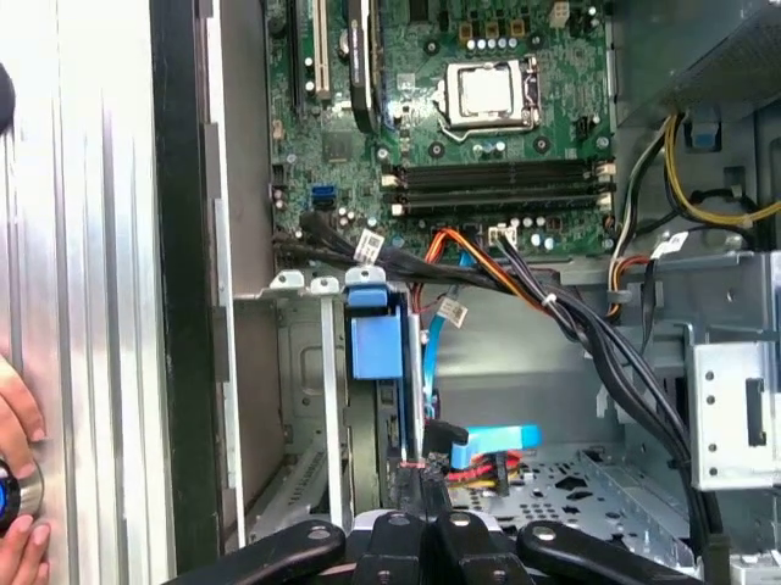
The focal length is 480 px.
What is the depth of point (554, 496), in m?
0.295
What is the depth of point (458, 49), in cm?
34.6
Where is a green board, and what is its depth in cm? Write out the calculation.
Pixel: (321, 149)
Edges: (273, 127), (609, 127)
Size in the image = 609 − 273 = 336 px
Real size ≈ 24.0 cm
Depth = focal length × real size ÷ size in the image = 480 × 24.0 ÷ 336 = 34.3 cm
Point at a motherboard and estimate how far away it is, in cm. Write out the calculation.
Pixel: (427, 115)
Edges: (272, 129), (610, 129)
Size in the image = 610 − 272 = 338 px
Real size ≈ 24.2 cm
Depth = focal length × real size ÷ size in the image = 480 × 24.2 ÷ 338 = 34.4 cm
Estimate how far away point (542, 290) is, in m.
0.289
